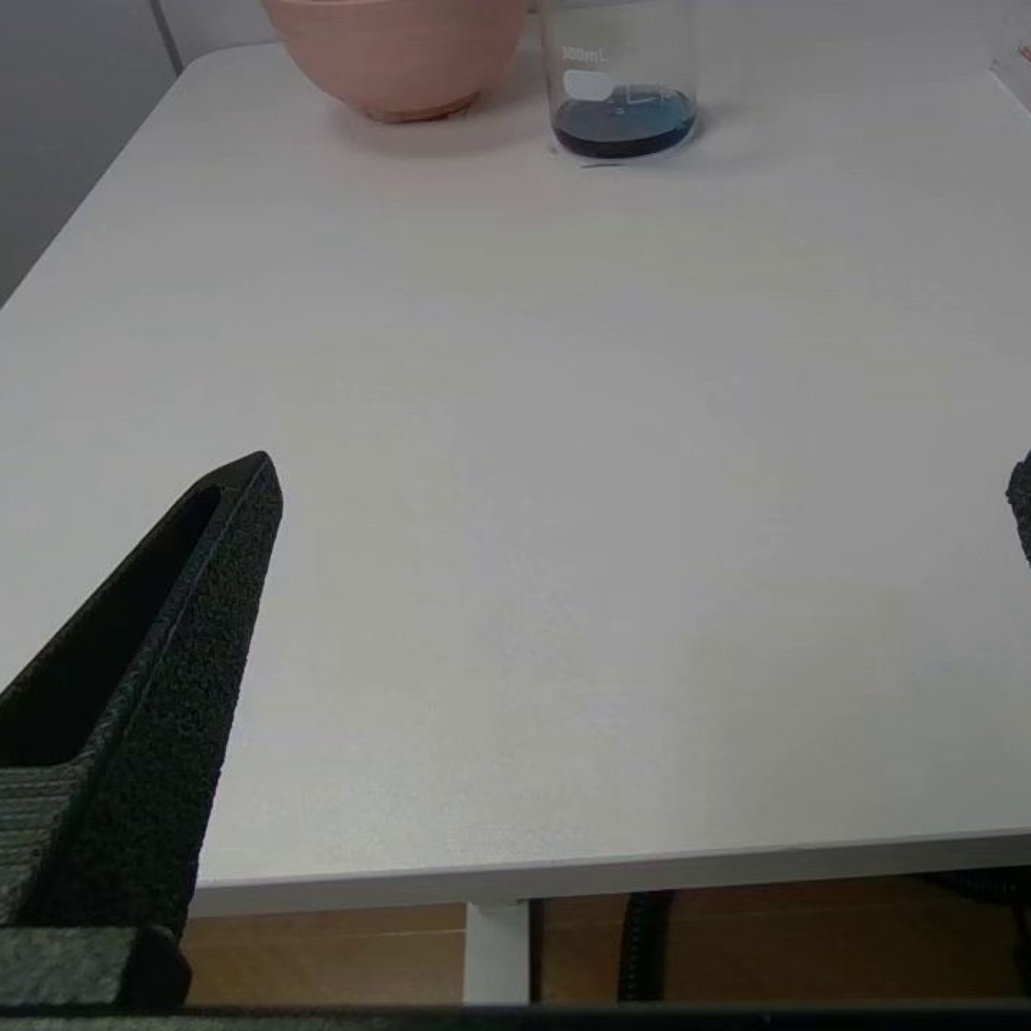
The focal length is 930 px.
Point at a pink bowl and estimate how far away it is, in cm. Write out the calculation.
Position in the image: (405, 55)
Endpoints: (295, 60), (509, 60)
Apparent span = 509 - 295 = 214 px
Real span: about 11.1 cm
Distance = focal length * real span / apparent span = 930 * 11.1 / 214 = 48.2 cm
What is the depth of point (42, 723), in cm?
7.8
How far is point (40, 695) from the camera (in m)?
0.080
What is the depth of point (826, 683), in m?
0.239
